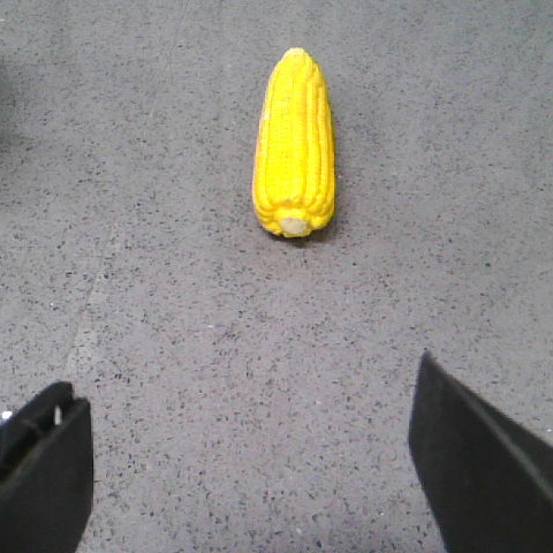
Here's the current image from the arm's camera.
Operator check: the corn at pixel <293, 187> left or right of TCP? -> right
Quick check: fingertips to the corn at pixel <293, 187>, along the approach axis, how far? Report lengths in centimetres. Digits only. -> 23.0
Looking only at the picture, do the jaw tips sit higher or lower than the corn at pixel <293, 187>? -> lower
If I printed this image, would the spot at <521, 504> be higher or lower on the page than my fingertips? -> lower
